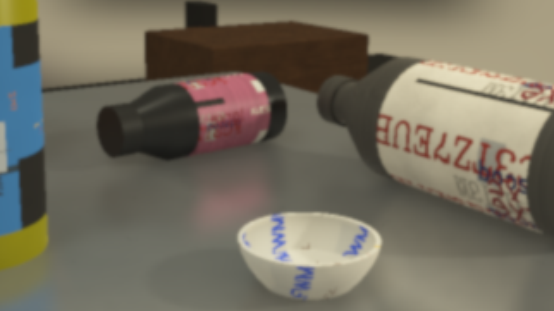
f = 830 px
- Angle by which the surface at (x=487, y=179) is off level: 78 degrees
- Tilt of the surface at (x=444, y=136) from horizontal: 78 degrees
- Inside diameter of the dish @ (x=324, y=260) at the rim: 5 cm
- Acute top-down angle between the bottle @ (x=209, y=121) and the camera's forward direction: 49 degrees
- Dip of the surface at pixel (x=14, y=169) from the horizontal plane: 90 degrees
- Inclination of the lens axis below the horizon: 16 degrees
